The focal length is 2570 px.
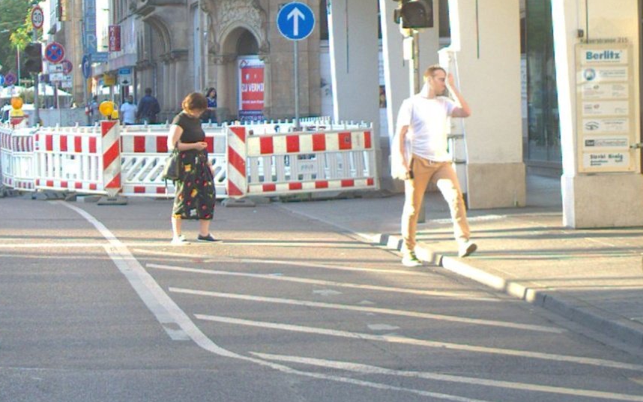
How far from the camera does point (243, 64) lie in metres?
69.6

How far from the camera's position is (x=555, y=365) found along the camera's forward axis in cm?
1594

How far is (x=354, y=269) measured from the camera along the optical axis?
2391 cm

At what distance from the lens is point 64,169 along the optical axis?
4034 cm

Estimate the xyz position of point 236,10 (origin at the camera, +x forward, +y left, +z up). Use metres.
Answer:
(69.36, 2.29, 5.13)

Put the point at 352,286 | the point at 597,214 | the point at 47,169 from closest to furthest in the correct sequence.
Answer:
the point at 352,286, the point at 597,214, the point at 47,169

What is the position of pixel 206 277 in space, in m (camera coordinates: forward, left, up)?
(22.36, 1.00, -0.67)

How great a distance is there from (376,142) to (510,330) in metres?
20.1

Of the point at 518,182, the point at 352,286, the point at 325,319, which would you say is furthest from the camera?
the point at 518,182

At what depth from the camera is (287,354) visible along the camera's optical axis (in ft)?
53.1

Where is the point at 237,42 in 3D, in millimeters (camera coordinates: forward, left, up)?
(69446, 2279, 4262)

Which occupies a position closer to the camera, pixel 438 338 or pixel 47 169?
pixel 438 338

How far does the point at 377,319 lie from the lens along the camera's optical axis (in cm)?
1875

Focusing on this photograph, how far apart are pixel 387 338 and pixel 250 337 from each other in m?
0.94

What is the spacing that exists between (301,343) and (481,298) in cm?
426

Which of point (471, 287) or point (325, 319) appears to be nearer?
point (325, 319)

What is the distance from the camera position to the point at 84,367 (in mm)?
15177

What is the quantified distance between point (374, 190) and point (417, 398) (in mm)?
24612

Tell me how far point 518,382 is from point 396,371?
2.79 ft

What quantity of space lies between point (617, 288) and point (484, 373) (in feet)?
17.1

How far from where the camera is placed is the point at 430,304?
2033 cm

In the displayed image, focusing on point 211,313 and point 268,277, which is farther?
point 268,277

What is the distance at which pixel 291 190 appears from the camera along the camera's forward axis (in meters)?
37.9
